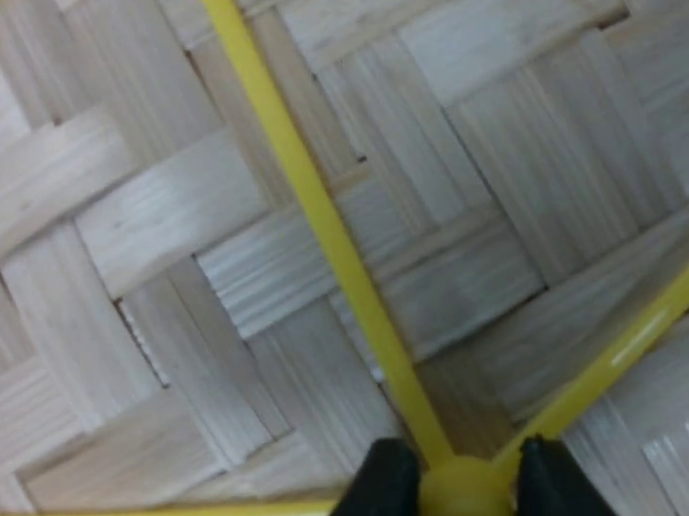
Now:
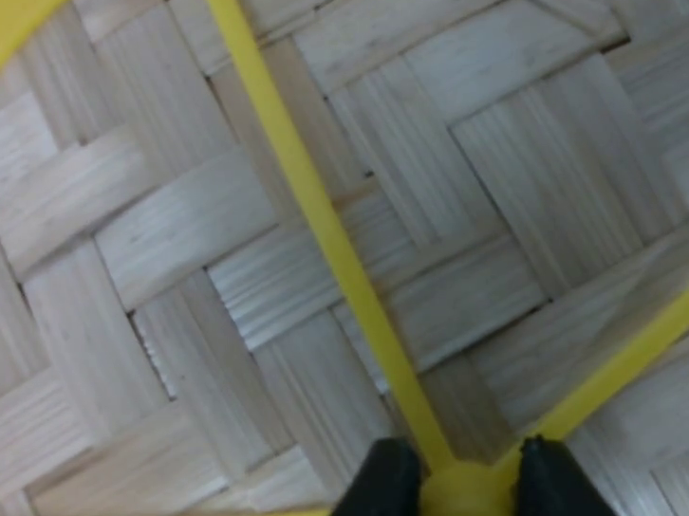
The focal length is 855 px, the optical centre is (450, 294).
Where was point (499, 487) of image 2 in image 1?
on the gripper
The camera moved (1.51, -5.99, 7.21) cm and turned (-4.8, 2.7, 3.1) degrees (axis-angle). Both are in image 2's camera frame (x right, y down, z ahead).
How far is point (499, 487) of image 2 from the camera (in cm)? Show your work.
Same point in image 1: it moves with the camera, so can't triangulate
Estimated depth: about 11.2 cm
